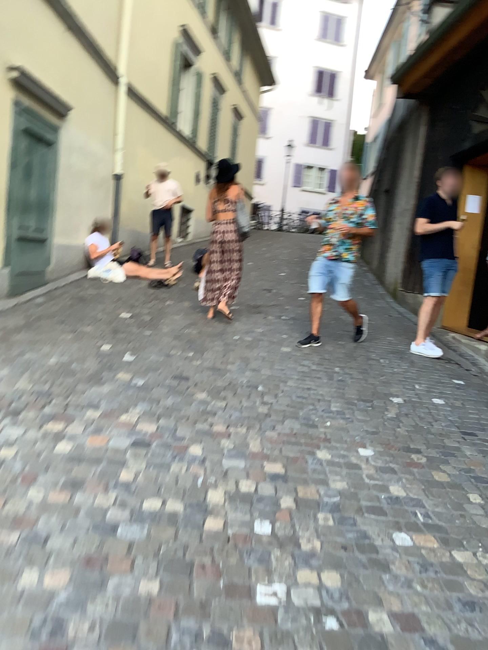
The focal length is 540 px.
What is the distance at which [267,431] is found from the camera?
3211mm

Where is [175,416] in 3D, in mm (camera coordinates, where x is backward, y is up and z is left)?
(-3287, -600, 412)

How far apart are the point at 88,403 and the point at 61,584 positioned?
5.24 feet

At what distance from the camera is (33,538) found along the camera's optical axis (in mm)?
2012

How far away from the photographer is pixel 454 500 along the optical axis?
2.66m

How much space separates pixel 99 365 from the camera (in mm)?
3979

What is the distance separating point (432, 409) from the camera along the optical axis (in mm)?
3947

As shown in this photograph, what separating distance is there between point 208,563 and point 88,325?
317 centimetres

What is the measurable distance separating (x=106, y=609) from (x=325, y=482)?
50.8 inches

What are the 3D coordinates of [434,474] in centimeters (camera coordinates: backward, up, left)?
(-291, -85, -103)

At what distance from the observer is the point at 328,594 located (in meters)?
1.92

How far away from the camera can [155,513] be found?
2.27 metres

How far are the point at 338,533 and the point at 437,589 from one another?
429 millimetres

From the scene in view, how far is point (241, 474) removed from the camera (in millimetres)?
2652

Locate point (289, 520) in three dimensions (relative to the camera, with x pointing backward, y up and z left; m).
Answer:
(-2.32, -0.87, -0.20)

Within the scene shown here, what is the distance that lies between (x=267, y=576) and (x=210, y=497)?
1.74ft

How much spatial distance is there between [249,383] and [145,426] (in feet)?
3.79

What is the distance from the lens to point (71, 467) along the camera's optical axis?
100 inches
